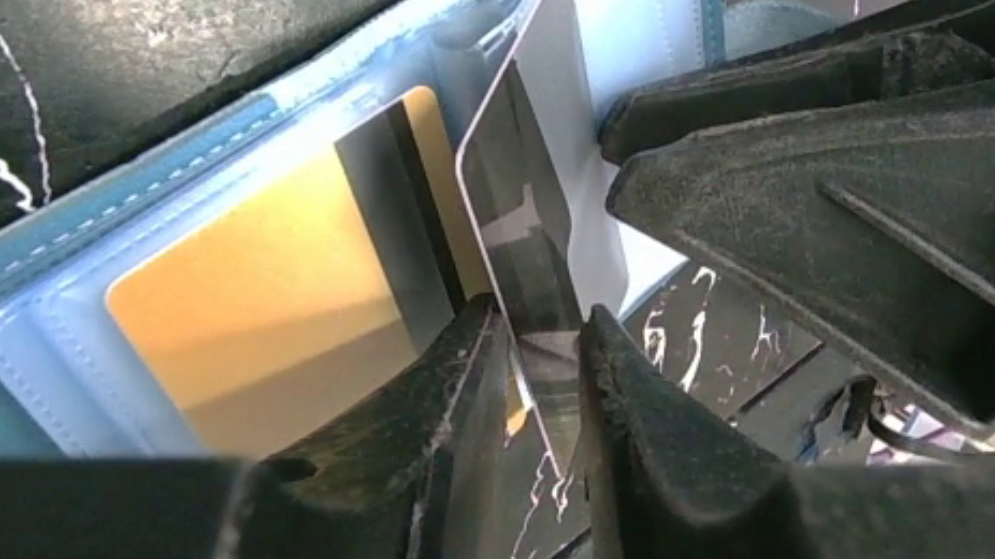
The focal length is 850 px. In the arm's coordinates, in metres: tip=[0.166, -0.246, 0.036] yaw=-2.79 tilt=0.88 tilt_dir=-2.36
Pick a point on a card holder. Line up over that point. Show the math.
Card holder: at (39, 379)
Where the gripper would land: (541, 319)
Offset right in the image ≈ -0.072 m
Offset up in the image ≈ 0.025 m, after correcting for the viewing angle (in raw pixels, the point is below the landing spot)
Image right, in the arm's axes = (cos(yaw), sin(yaw)) = (cos(-2.79), sin(-2.79)) = (-0.939, -0.344)
Image up, in the arm's axes = (-sin(yaw), cos(yaw)) = (0.344, -0.939)
Move = offset right × image right + offset up × image up = -0.072 × (-0.939, -0.344) + 0.025 × (0.344, -0.939) = (0.076, 0.001) m
New position = tip + move = (0.166, -0.246) + (0.076, 0.001) = (0.242, -0.245) m
Length of the move = √(0.076² + 0.001²) = 0.076 m
Lined up already (within 0.02 m)? 0.076 ≥ 0.02, so no
